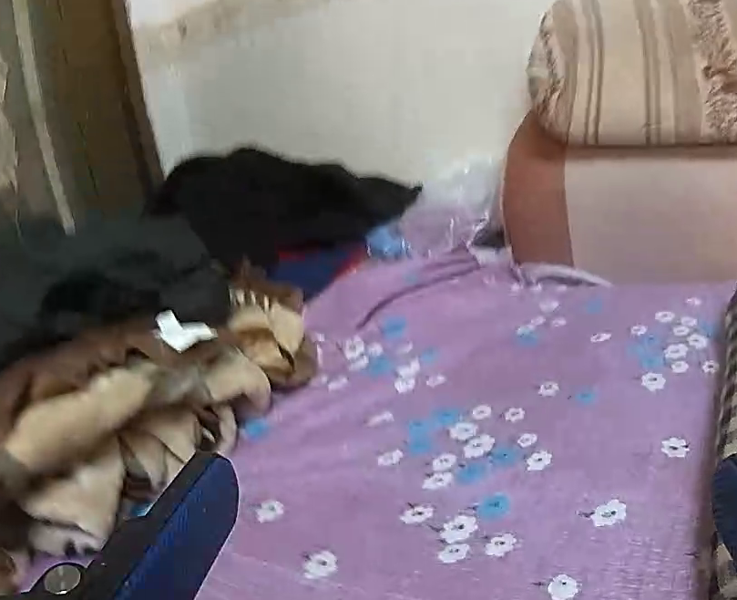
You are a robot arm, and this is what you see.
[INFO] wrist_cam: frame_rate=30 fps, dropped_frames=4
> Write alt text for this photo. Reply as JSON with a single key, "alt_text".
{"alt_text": "A bed with a purple flowered sheet, a heap of dark and brown fabric on the left, and a striped cushion at the upper right."}
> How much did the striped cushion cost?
The photo can't show what the striped cushion cost, so I can't tell.
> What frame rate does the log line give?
30 fps
> Which is further into the scene, the purple flowered bedsheet at (481, 561) or the surface at (448, 445)?
The surface at (448, 445) is farther.
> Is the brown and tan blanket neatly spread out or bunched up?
Bunched up
